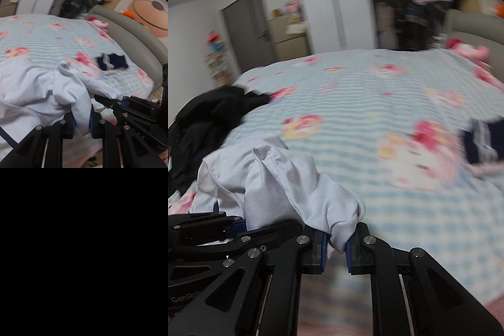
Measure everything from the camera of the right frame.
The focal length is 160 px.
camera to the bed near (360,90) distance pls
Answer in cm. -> 49.7 centimeters
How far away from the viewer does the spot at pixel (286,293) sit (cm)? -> 4.1 centimeters
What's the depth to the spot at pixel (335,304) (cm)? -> 13.7 centimeters
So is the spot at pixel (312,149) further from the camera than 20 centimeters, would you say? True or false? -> true
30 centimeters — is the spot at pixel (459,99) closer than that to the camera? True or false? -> false
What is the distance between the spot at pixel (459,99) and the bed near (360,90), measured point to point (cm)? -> 35.0 centimeters
